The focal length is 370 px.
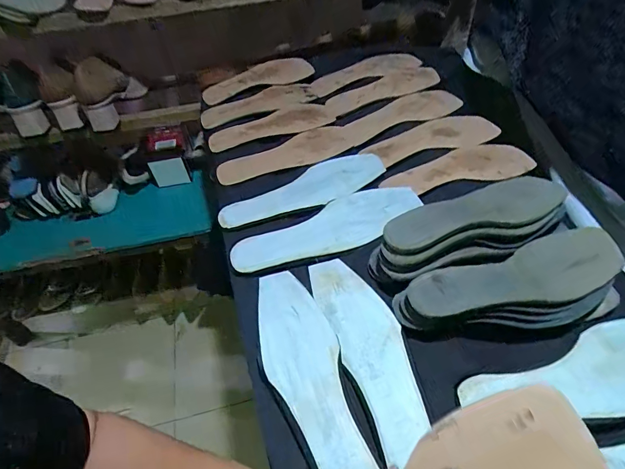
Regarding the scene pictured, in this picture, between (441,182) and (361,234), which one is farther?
(441,182)

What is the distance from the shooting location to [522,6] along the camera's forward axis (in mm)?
719

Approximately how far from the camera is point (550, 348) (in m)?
0.417

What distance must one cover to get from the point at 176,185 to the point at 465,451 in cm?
98.2

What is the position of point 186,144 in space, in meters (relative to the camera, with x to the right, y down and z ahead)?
(-0.351, -0.251, 1.041)

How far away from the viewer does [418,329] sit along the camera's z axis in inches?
16.07

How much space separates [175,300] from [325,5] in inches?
44.75

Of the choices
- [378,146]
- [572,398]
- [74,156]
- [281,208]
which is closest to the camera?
[572,398]

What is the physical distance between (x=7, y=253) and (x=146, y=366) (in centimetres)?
66.0

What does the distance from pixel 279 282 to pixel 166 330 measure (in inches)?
46.04

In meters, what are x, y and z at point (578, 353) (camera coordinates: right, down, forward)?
(0.281, 0.126, 0.393)

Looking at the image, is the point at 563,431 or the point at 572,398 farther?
the point at 572,398

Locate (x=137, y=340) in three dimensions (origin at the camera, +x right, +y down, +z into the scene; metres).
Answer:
(-0.693, 0.419, 1.472)

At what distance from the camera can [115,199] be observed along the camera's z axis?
1.003 meters

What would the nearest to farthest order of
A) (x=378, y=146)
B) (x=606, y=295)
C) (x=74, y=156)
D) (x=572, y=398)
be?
(x=572, y=398)
(x=606, y=295)
(x=378, y=146)
(x=74, y=156)

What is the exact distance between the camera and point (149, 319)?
58.04 inches

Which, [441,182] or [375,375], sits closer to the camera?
[375,375]

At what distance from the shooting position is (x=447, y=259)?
433 millimetres

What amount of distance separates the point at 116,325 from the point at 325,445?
4.553 feet

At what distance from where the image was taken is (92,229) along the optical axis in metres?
1.038

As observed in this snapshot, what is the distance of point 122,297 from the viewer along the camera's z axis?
126.9cm

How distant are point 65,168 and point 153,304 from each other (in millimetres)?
682

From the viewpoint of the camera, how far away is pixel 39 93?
0.787 m
